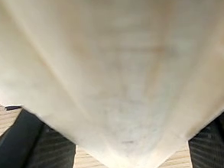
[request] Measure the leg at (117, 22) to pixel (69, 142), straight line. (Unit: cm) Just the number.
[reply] 4.8
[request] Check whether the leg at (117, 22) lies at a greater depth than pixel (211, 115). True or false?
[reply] False
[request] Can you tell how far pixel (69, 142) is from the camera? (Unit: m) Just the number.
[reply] 0.076
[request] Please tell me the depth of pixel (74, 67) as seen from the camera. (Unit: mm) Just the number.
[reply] 51
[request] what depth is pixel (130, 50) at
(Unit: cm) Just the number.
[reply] 4.5
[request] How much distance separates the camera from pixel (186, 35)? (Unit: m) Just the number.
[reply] 0.043
